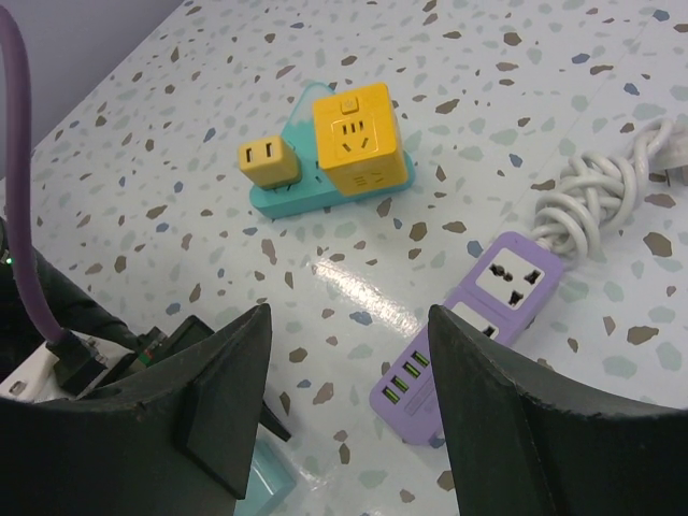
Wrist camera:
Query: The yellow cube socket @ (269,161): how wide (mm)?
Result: ~47 mm.
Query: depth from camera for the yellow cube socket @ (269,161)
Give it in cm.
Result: ~33.8 cm.
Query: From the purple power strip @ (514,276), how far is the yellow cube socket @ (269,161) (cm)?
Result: ~20.5 cm.
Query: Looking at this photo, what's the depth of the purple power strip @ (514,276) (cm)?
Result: ~28.5 cm.
